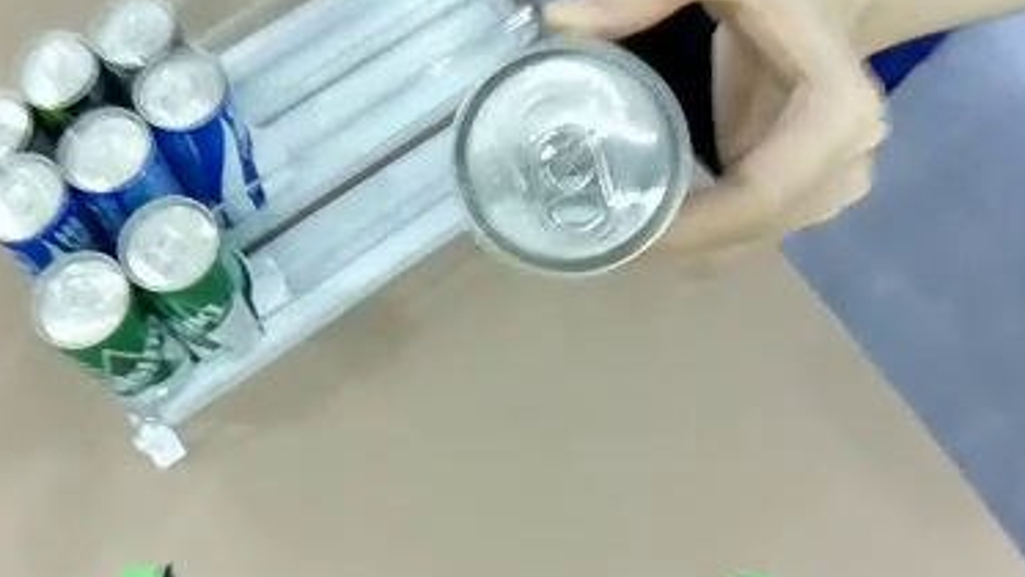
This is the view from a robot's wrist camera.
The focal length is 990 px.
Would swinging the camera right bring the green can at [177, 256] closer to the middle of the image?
no

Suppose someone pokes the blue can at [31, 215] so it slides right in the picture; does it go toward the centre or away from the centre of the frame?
toward the centre

